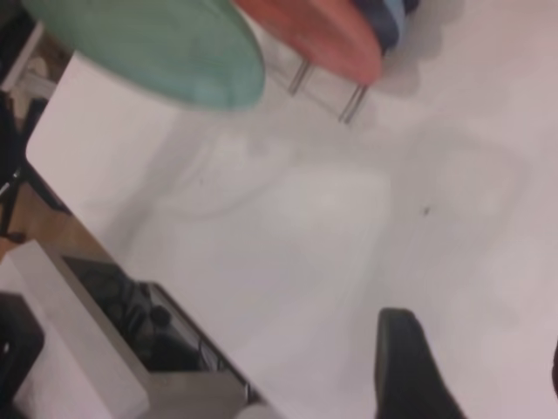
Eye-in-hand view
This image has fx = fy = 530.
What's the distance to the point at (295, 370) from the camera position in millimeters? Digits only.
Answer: 511
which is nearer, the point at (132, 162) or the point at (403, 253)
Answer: point at (403, 253)
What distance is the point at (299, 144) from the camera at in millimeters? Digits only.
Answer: 569
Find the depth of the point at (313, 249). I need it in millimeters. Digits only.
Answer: 528
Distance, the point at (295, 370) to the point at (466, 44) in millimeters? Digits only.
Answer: 341
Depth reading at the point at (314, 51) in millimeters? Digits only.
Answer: 525
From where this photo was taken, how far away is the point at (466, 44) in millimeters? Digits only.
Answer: 481
